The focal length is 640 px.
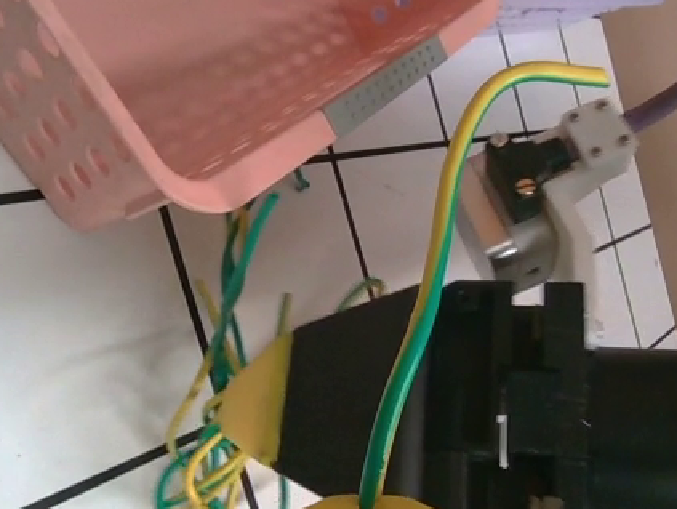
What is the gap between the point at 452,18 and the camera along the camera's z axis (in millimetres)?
280

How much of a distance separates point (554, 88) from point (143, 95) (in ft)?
1.17

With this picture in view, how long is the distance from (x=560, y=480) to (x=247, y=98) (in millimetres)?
213

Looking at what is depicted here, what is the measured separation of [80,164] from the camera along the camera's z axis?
0.613ft

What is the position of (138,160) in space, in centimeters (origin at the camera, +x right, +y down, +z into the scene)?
(-4.9, -2.3, 15.7)

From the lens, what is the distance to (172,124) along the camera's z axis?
10.24 inches

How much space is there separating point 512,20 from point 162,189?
31.9 cm

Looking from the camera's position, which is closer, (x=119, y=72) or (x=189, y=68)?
(x=119, y=72)

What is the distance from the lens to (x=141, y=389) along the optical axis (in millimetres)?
232

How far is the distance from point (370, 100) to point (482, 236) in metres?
0.06

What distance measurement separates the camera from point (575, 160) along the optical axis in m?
0.19

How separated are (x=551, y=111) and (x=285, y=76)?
26.9cm

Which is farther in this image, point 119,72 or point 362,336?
point 119,72

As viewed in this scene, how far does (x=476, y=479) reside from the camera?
0.477 ft

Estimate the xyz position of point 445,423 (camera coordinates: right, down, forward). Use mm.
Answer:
(26, 40, 148)

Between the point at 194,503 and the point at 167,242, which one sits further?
the point at 167,242

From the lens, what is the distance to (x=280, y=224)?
0.957 ft

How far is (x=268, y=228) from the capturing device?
286 mm

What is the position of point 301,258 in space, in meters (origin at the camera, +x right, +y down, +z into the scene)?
(-0.017, 0.002, 0.296)

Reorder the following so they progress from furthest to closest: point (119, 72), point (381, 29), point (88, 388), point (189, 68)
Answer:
point (381, 29), point (189, 68), point (119, 72), point (88, 388)

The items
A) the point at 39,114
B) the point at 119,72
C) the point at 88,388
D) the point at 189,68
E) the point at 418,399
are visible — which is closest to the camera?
the point at 418,399

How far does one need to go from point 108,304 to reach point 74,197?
0.145 ft

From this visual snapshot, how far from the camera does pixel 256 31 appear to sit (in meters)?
0.30
